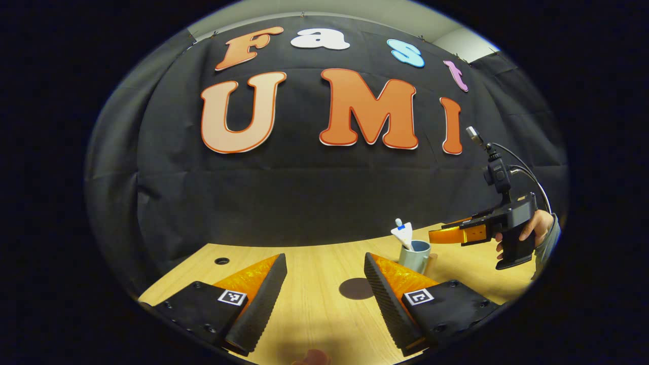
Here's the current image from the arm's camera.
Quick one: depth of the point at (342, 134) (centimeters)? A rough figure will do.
About 49 centimeters.
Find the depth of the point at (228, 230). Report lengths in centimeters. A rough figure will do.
About 53 centimeters.
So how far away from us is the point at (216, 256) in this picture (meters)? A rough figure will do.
About 0.46 meters.
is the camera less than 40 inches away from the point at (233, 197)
Yes.
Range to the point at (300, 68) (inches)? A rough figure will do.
About 16 inches.
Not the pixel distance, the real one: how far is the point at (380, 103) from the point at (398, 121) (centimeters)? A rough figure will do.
About 11 centimeters.
